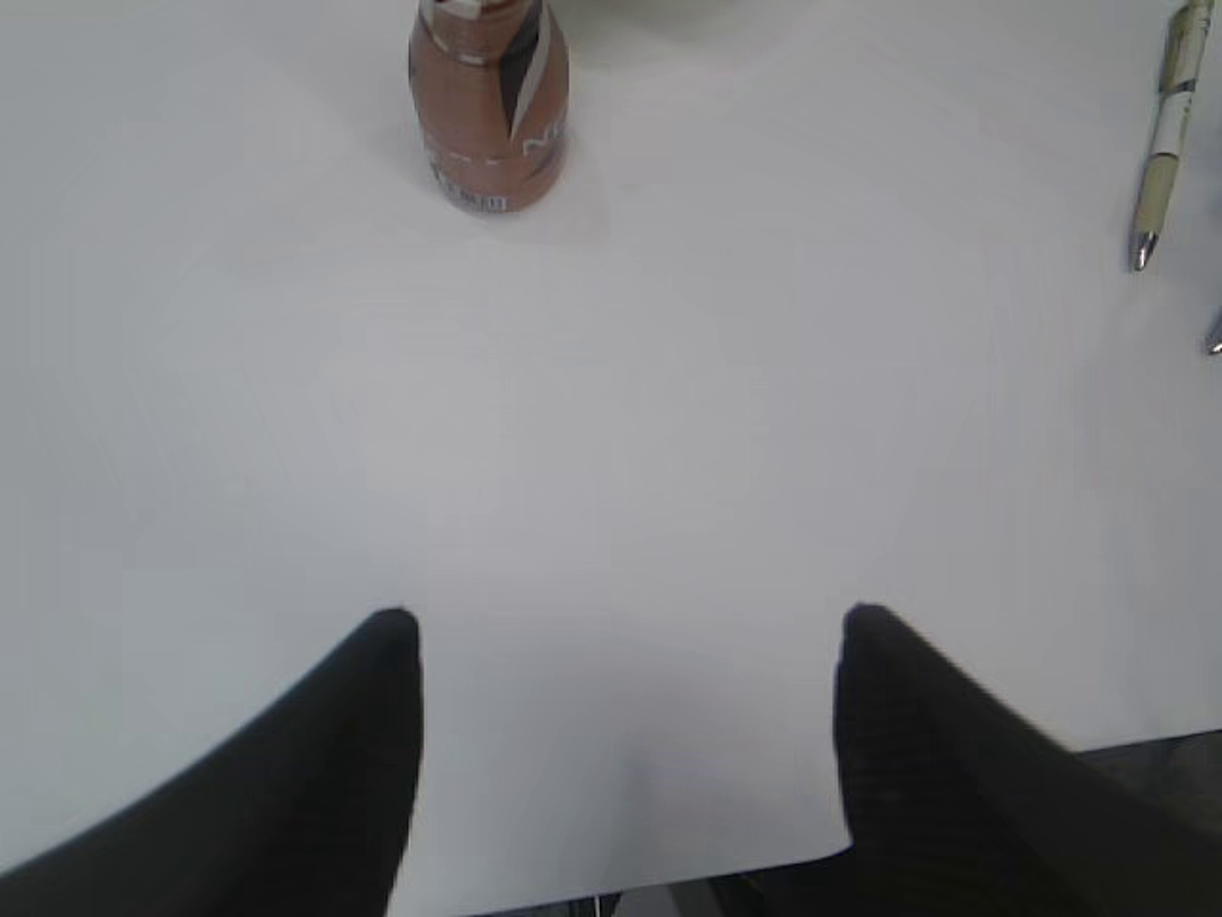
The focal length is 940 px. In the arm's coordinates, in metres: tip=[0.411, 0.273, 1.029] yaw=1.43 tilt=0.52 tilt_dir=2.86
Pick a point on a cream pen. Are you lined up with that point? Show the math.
Cream pen: at (1159, 144)
Spot straight below the gripper: (567, 602)
Error right in the image ≈ 0.266 m
Error up in the image ≈ 0.206 m
Image right, in the arm's axes = (cos(yaw), sin(yaw)) = (cos(1.43), sin(1.43)) = (0.140, 0.990)
Image up, in the arm's axes = (-sin(yaw), cos(yaw)) = (-0.990, 0.140)
Move = error right × image right + error up × image up = 0.266 × (0.140, 0.990) + 0.206 × (-0.990, 0.140) = (-0.167, 0.292) m
Target = tip + move = (0.411, 0.273) + (-0.167, 0.292) = (0.244, 0.565) m
Distance to move = √((-0.167)² + 0.292²) = 0.336 m
Lined up (within 0.02 m)? 0.336 ≥ 0.02, so no
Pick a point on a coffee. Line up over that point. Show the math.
Coffee: at (489, 96)
Spot straight below the gripper: (567, 602)
Error right in the image ≈ -0.031 m
Error up in the image ≈ 0.167 m
Image right, in the arm's axes = (cos(yaw), sin(yaw)) = (cos(1.43), sin(1.43)) = (0.140, 0.990)
Image up, in the arm's axes = (-sin(yaw), cos(yaw)) = (-0.990, 0.140)
Move = error right × image right + error up × image up = -0.031 × (0.140, 0.990) + 0.167 × (-0.990, 0.140) = (-0.170, -0.007) m
Target = tip + move = (0.411, 0.273) + (-0.170, -0.007) = (0.241, 0.266) m
Distance to move = √((-0.170)² + (-0.007)²) = 0.170 m
Already lined up (within 0.02 m)? 0.170 ≥ 0.02, so no
